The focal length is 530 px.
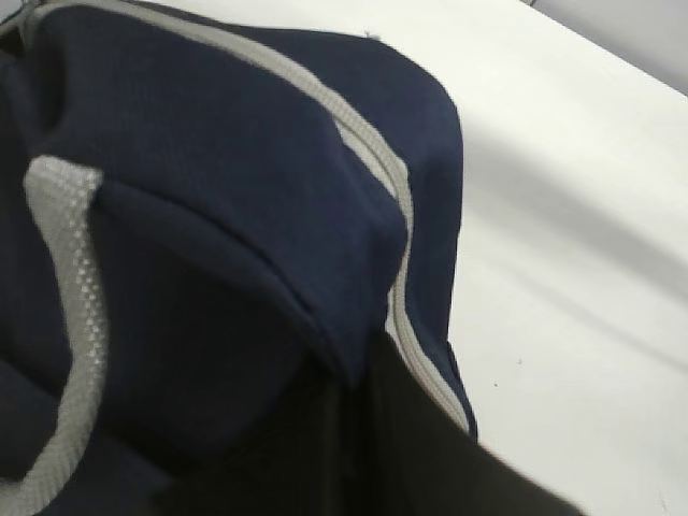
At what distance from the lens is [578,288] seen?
15.20 inches

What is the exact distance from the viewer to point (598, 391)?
0.35 meters

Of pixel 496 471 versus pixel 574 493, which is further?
pixel 574 493

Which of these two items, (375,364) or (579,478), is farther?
(579,478)

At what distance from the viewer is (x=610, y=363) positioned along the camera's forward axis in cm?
36.0

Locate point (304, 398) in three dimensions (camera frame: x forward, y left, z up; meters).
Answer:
(0.085, 0.006, -0.025)

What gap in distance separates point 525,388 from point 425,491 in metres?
0.30

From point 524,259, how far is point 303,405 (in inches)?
13.14

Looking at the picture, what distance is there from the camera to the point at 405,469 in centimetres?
6.6

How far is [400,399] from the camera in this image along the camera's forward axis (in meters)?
0.09

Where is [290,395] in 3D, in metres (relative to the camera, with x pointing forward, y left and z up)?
(0.087, 0.009, -0.025)

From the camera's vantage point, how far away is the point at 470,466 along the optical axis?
0.07 m

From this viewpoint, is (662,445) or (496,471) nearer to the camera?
(496,471)

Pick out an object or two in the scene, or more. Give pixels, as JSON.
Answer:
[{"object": "navy lunch bag", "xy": [215, 162]}, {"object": "grey handle", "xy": [76, 269]}]

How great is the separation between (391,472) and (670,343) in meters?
0.39

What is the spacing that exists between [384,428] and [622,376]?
1.111 feet

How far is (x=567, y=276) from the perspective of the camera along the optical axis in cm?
38.9

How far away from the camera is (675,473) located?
33.0 cm
